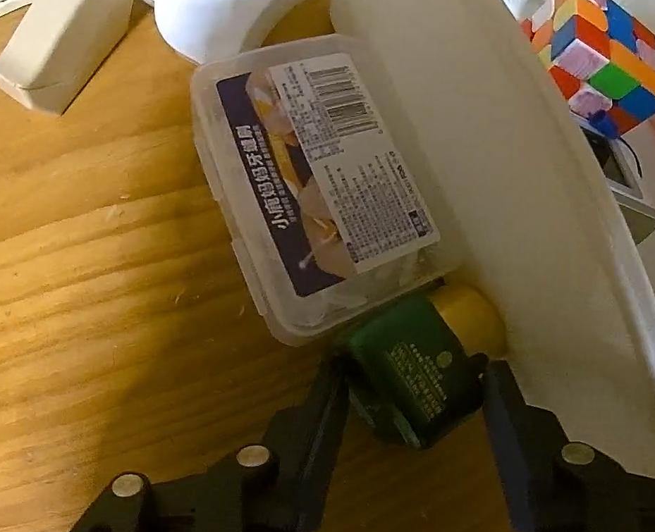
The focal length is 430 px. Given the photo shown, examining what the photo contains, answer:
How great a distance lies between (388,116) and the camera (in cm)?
12.7

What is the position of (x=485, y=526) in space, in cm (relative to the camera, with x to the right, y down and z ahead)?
(5.4, 9.9, 13.4)

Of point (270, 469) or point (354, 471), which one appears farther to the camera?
point (354, 471)

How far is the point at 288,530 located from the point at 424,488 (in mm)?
85

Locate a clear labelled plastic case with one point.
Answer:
(311, 184)

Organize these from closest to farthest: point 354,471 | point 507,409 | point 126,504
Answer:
point 126,504, point 507,409, point 354,471

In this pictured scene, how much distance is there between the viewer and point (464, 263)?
0.122m

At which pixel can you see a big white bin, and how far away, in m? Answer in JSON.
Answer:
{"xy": [481, 108], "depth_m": 0.093}

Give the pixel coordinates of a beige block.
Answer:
(65, 29)

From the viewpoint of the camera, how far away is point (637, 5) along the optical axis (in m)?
0.202

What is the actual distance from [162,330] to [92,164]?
66mm

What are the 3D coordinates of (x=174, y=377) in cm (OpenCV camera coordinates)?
(-5.0, 3.5, 12.9)

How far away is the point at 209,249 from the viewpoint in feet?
0.461

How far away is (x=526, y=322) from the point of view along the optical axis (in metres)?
0.105

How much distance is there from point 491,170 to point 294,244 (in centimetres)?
5.3

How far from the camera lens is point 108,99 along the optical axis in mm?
145

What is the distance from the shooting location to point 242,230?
11.2 centimetres

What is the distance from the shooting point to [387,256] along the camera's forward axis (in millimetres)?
115

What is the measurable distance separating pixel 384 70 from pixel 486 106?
0.053 m

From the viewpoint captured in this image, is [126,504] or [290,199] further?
[290,199]

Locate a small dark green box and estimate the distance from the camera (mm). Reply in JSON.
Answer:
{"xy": [411, 368], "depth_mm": 108}
